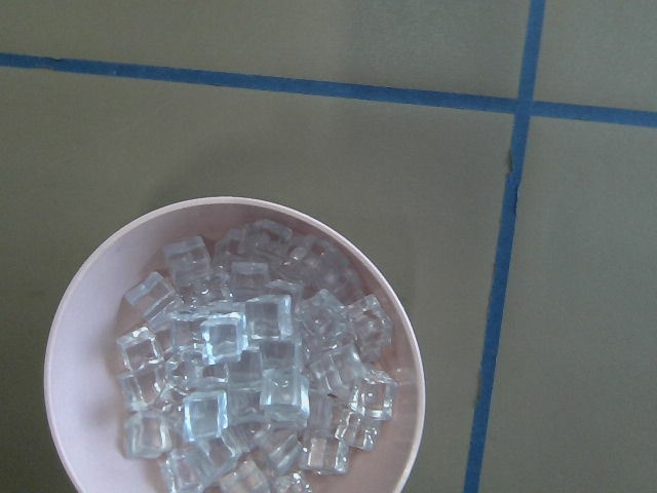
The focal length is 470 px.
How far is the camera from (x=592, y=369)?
32.1 centimetres

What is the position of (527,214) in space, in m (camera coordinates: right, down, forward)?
(0.134, -0.021, 0.322)

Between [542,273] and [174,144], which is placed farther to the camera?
[174,144]

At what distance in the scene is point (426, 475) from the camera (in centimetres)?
33.4

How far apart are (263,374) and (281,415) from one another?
0.083 feet

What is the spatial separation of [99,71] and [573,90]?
33.5 centimetres

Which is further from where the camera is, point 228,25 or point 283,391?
point 228,25

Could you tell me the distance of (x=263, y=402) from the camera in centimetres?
26.9

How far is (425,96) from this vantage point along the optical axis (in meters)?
0.33

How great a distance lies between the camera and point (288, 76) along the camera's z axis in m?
0.34

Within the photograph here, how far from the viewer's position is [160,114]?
346 mm

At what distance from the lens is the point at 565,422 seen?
32.3 centimetres

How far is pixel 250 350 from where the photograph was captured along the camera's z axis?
0.909 ft

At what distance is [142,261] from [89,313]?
0.04 m

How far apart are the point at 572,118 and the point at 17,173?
402 mm

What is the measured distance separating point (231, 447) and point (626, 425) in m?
0.26

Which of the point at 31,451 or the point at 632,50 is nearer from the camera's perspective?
the point at 632,50

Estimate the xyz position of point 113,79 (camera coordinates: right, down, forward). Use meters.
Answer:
(-0.159, -0.122, 0.349)

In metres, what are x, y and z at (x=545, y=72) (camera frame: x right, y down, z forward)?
(0.145, -0.116, 0.317)

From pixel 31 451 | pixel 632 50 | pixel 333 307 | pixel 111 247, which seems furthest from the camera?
pixel 31 451

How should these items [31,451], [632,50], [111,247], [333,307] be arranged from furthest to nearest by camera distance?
[31,451] > [632,50] > [333,307] > [111,247]

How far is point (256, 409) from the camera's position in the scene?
0.928 feet

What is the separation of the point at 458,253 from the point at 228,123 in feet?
0.61
